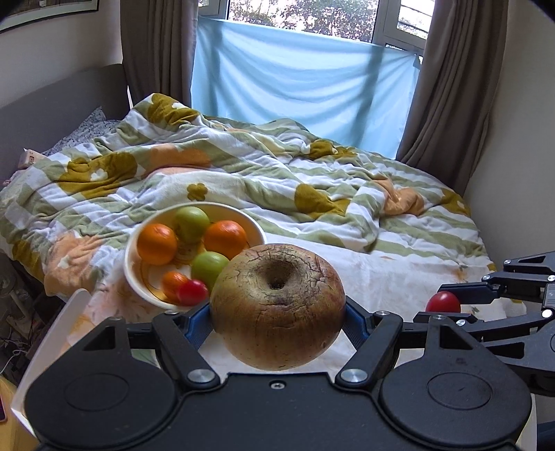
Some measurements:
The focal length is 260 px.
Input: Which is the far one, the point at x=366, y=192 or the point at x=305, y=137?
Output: the point at x=305, y=137
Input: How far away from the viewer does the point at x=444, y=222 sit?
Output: 80.6 cm
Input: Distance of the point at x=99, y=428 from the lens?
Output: 3.4 cm
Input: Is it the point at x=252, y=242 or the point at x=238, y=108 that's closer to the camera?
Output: the point at x=252, y=242
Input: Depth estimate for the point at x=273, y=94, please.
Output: 129.5 cm
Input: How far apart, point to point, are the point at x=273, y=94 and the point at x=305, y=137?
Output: 43.1 cm
